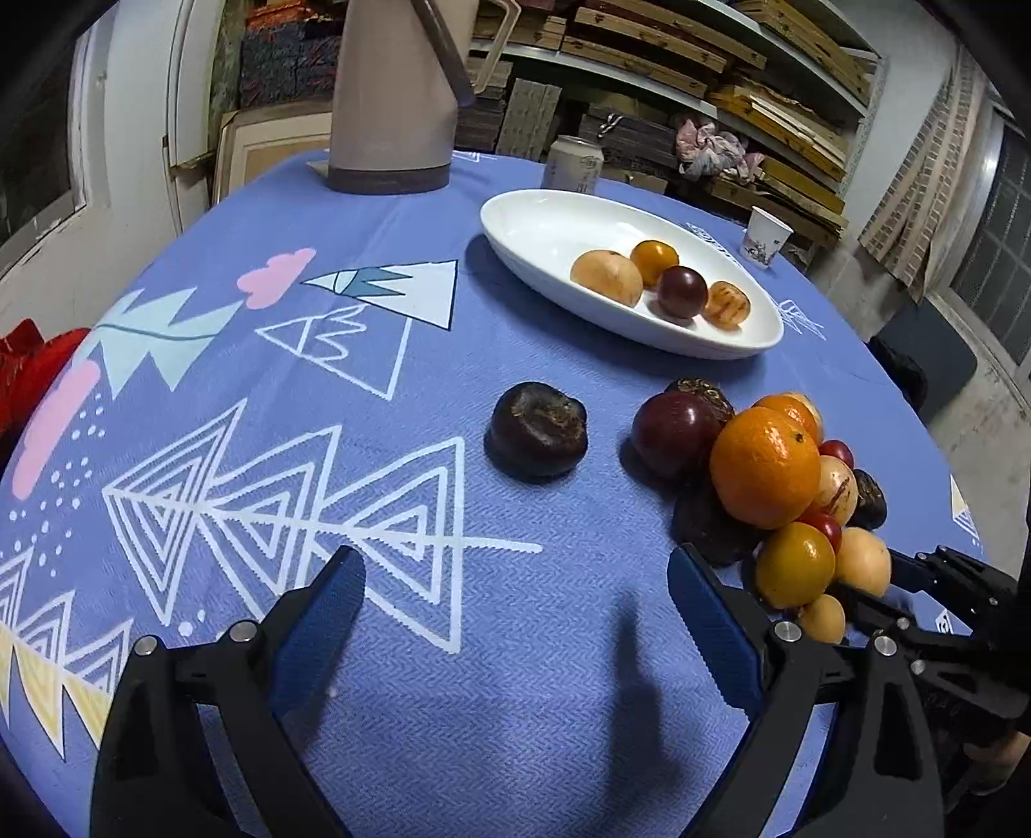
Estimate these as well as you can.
Question: If a divider is placed between the dark wrinkled fruit at pixel (539, 428) and the paper cup, on which side of it in the image does the paper cup end up, left or right?
Answer: right

Question: Printing this photo line by line beginning at the top, would the paper cup start printing later than the dark wrinkled fruit at pixel (539, 428)?
Answer: no

Question: Which fits the blank to make this false, farther from or closer to: 'the paper cup is ___ the camera than the dark wrinkled fruit at pixel (539, 428)'?
Answer: closer to

Question: Suppose the dark wrinkled fruit at pixel (539, 428) stays put and the paper cup gets nudged away from it. Seen from the camera, does the paper cup slide left or right?
Answer: right

